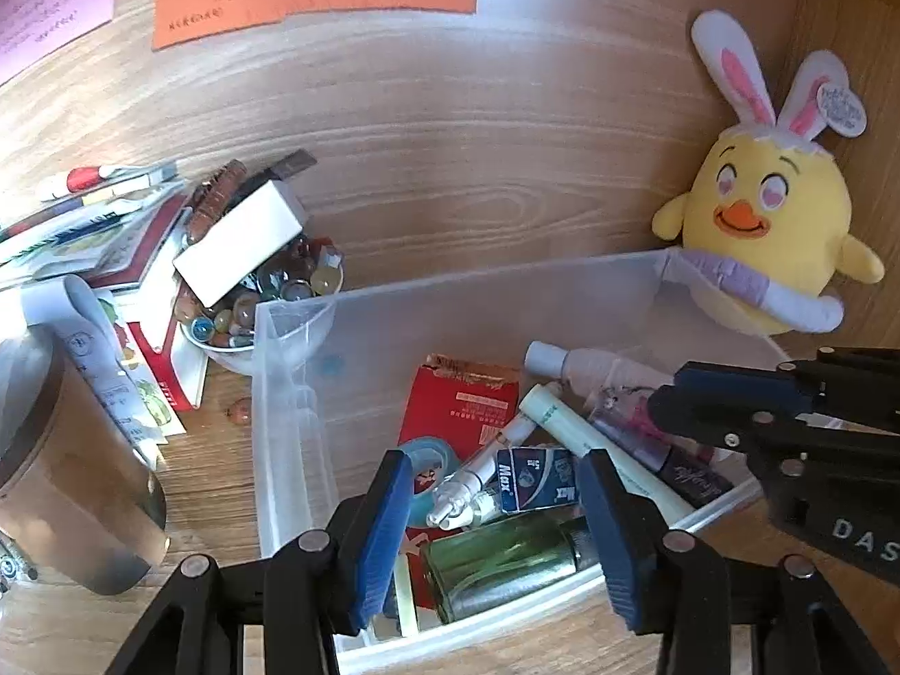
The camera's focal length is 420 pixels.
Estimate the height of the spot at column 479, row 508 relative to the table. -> 1.6 inches.
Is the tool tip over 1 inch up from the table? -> Yes.
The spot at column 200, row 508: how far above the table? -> 0.0 inches.
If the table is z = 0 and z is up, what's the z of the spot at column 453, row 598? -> 1.6 inches.
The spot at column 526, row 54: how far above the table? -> 7.1 inches.
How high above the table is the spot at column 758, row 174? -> 5.4 inches.
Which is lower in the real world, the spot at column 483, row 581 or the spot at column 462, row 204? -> The spot at column 483, row 581.
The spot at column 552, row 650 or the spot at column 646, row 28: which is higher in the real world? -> The spot at column 646, row 28.
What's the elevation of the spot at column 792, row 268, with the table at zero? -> 3.5 inches.
